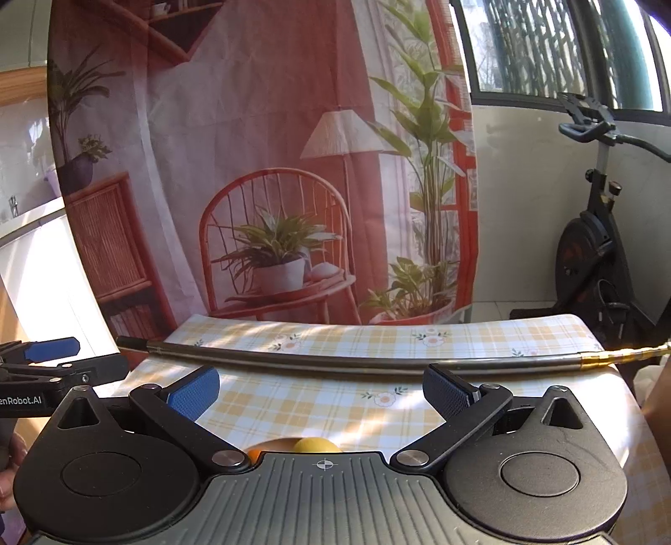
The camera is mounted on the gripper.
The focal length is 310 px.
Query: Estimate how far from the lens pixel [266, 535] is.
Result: about 1.5 in
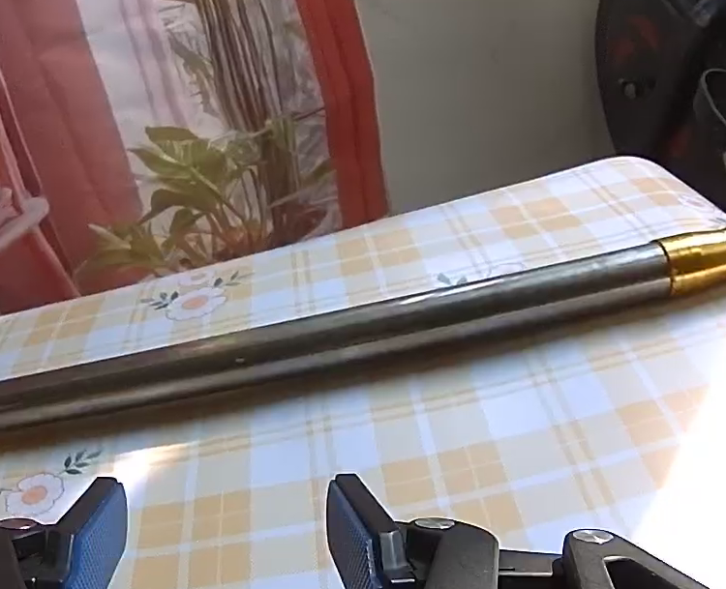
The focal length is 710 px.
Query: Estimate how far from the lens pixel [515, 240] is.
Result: about 17.2 in
